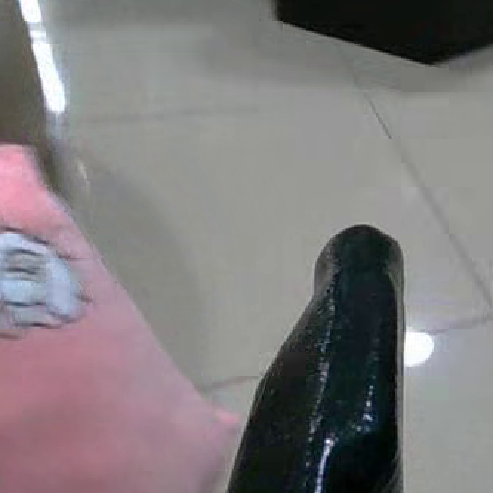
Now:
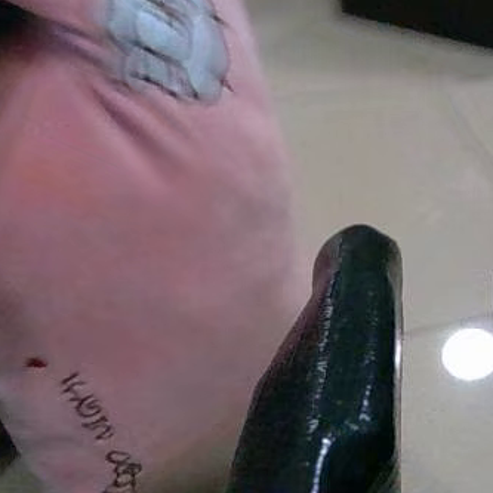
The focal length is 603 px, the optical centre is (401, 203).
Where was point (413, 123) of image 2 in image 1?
[348, 138]
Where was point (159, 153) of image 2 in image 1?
moved
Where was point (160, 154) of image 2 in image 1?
moved
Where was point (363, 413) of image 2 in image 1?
on the gripper
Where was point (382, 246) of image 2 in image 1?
on the gripper
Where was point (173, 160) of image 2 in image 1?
moved
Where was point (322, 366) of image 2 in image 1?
on the gripper
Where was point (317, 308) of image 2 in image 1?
on the gripper
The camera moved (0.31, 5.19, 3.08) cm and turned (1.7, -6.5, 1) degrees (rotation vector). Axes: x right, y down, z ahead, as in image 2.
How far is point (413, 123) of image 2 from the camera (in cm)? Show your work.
In image 1: (348, 138)
Lens distortion: small
Corrected for the turn = (348, 138) rotated by (-1.7, 6.5, -1) degrees = (416, 157)
Parallax in y = 157 − 123 = 34 px
Pixels from centre = 157 − 203 = -46 px
Depth = (focal length × move down − pixels from centre × move ahead) ÷ parallax = (603 × 5.19 − (-46) × 3.08) ÷ 34 = (3129.57 − (-141.68)) ÷ 34 = 3271.25 ÷ 34 = 96.2 cm
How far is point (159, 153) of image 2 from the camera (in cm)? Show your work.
In image 1: it moved, so can't triangulate
Depth ≈ 32.2 cm
